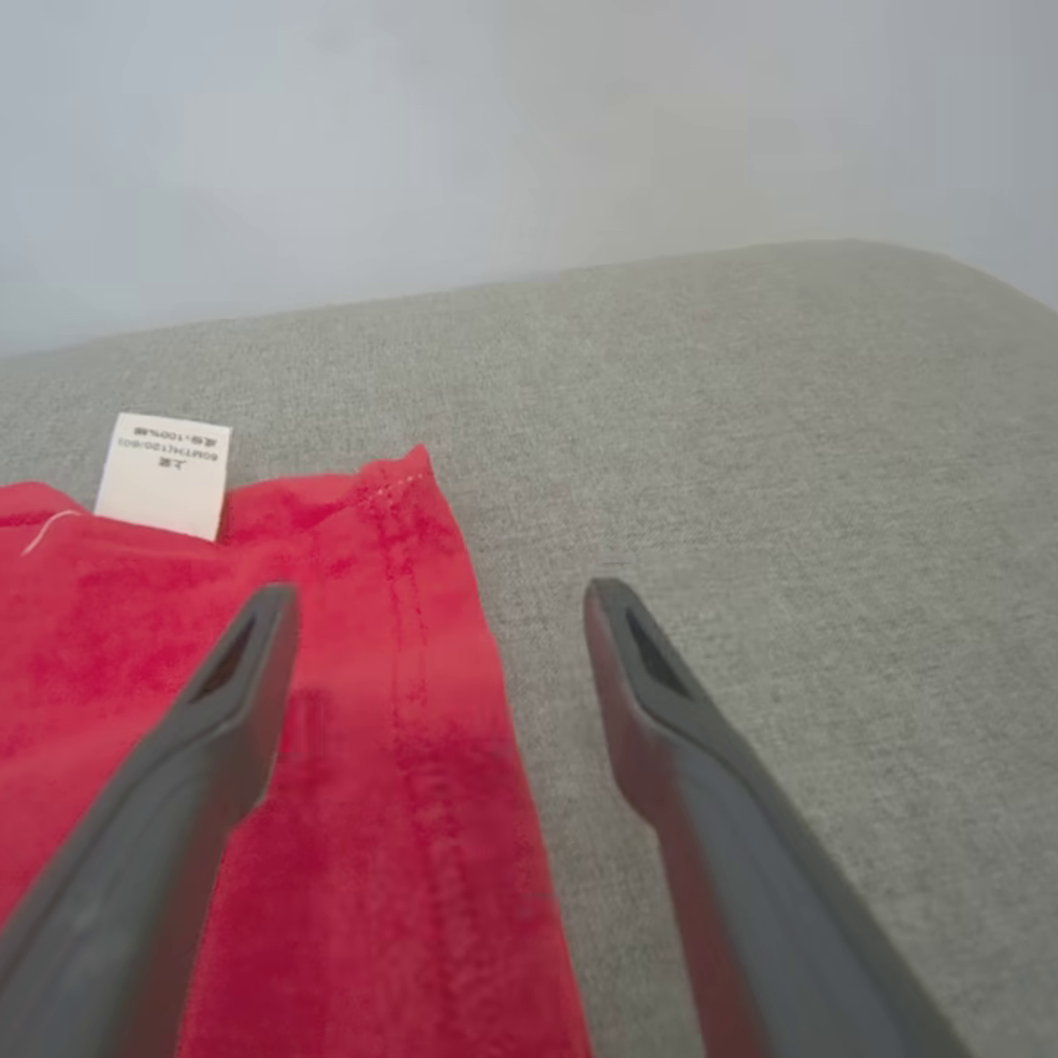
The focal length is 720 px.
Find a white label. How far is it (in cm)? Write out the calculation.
Pixel: (162, 479)
Edges: (108, 459), (224, 485)
Size in pixels = sqrt((224 - 108)^2 + (485 - 459)^2) = 119 px
Actual size: about 2.8 cm
Depth = focal length * actual size / size in pixels = 720 * 2.8 / 119 = 16.9 cm
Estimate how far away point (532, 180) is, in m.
0.369
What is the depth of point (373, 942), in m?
0.109
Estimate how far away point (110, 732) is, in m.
0.132
